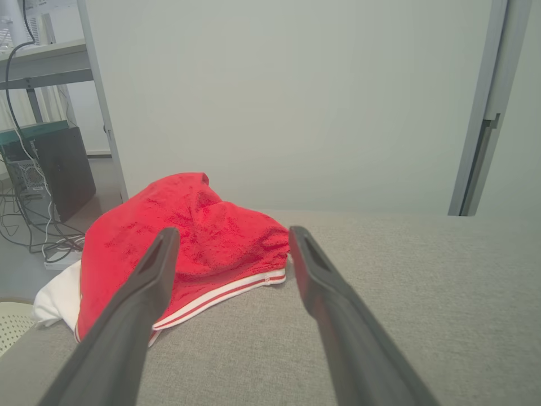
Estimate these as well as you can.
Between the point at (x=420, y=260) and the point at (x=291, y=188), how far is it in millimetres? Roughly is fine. Around 455 mm, point to point.
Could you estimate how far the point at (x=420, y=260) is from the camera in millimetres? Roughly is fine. Roughly 348 mm from the viewpoint.
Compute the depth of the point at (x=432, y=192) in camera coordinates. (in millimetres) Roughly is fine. 744 mm from the camera.
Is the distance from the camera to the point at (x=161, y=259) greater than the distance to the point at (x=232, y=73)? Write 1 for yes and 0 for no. 0
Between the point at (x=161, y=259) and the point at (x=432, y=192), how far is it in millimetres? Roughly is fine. Just about 794 mm.
